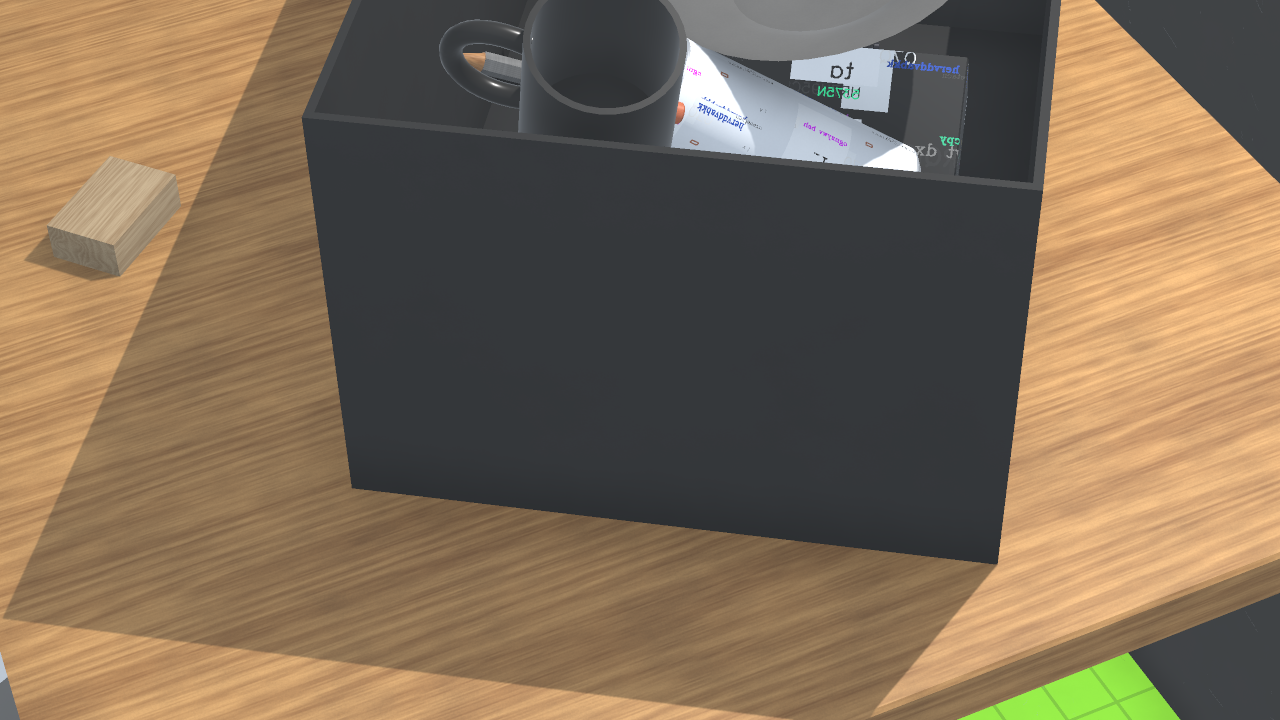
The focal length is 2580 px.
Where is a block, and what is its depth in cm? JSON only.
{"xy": [114, 216], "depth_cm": 131.1}
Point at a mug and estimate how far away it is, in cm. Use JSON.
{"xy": [583, 68], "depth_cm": 113.4}
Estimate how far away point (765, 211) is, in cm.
104.0
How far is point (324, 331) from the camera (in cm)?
127.8
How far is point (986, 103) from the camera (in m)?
1.396
